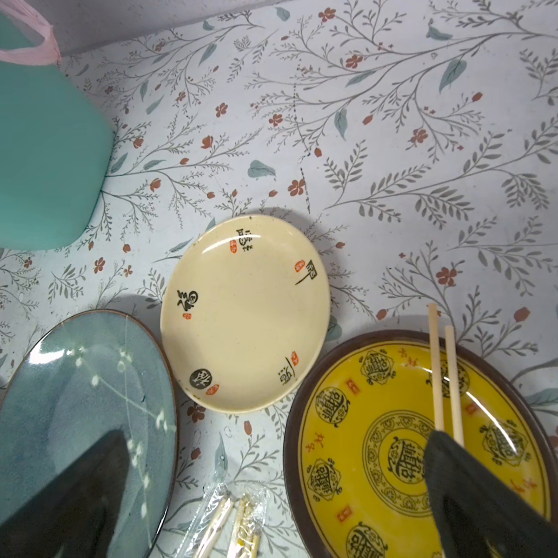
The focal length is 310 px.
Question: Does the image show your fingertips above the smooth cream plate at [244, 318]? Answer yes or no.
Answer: No.

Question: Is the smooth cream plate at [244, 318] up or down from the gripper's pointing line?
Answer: down

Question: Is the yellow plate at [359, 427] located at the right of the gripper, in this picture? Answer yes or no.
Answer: Yes.

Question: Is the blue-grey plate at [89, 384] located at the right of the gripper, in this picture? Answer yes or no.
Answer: No.

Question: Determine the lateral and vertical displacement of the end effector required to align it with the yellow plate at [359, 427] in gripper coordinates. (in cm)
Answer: 5.5 to the right and 9.4 down

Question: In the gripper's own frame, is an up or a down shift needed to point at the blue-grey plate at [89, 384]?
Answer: down

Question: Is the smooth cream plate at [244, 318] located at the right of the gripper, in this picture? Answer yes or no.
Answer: No.

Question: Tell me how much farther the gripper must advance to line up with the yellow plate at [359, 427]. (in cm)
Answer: 8.4

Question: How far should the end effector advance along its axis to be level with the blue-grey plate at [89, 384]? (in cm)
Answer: 15.7

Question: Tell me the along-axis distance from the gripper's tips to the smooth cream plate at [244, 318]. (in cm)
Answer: 16.0

